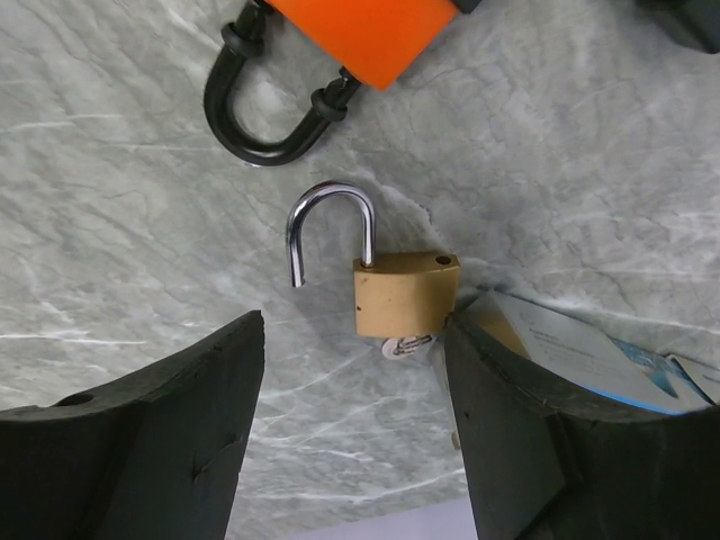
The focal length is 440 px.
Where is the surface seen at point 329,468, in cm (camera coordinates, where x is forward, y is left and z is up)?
(25.6, 2.3, -11.7)

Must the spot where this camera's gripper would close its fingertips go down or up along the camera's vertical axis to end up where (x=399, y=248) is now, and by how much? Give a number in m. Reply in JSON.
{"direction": "up", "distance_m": 0.025}

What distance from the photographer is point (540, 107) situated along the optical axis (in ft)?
0.420

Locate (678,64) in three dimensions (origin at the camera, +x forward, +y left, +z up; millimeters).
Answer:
(122, -86, 56)

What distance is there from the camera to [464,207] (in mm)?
148

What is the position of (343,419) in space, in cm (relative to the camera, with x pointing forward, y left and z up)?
(22.4, 1.3, -7.7)

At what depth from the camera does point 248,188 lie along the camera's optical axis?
140 millimetres

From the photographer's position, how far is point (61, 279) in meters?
0.160

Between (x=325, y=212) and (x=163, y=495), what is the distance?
3.69 inches

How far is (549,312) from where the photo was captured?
0.574 ft

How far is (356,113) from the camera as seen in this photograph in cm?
12.6

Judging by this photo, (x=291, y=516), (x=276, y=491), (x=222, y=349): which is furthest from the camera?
(x=291, y=516)

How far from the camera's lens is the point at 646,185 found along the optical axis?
14.6 centimetres

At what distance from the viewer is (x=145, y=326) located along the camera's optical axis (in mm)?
177

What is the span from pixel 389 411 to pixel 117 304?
13.3 centimetres

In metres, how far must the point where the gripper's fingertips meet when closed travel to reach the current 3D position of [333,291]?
0.024

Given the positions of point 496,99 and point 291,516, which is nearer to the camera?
point 496,99

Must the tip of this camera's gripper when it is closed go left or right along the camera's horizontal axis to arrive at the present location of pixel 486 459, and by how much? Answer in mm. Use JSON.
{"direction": "right", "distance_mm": 30}

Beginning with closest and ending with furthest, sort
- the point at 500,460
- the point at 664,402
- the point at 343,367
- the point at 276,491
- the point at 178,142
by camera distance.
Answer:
the point at 500,460 < the point at 178,142 < the point at 664,402 < the point at 343,367 < the point at 276,491

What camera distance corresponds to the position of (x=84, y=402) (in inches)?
2.89

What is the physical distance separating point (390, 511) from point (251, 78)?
285mm

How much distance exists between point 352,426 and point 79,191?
6.41 inches

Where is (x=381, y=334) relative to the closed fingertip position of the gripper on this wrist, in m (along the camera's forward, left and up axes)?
(0.014, -0.010, -0.006)

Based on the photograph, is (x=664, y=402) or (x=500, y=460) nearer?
(x=500, y=460)

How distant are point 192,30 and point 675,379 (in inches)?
8.24

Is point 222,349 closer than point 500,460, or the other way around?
point 500,460

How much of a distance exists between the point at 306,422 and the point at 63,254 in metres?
0.133
